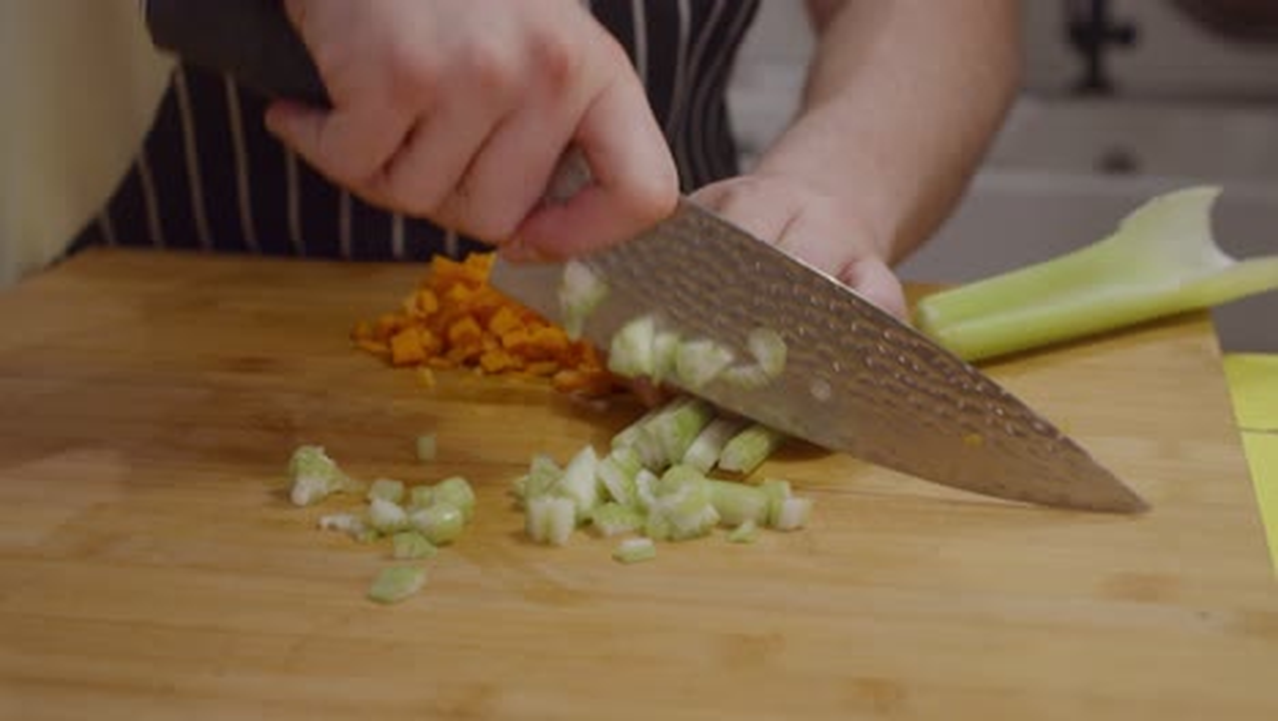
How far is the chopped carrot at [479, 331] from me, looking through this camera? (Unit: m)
0.914 m
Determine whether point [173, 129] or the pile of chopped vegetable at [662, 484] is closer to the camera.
the pile of chopped vegetable at [662, 484]
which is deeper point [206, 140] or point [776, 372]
point [206, 140]
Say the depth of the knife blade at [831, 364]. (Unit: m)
0.813 m
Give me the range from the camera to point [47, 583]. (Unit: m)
0.740 m
